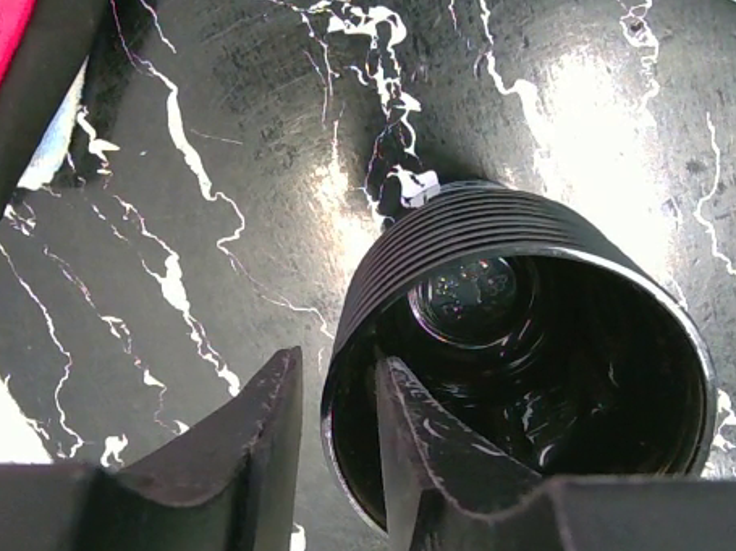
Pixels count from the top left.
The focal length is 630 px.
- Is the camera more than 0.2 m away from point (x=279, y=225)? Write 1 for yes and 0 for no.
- 1
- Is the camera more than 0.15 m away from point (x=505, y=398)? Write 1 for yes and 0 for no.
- 1
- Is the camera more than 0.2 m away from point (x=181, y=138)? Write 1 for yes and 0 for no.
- 1
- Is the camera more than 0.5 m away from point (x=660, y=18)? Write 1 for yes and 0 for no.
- 0
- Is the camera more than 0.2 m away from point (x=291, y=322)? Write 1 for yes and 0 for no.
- 1
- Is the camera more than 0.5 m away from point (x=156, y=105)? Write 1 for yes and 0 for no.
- 0
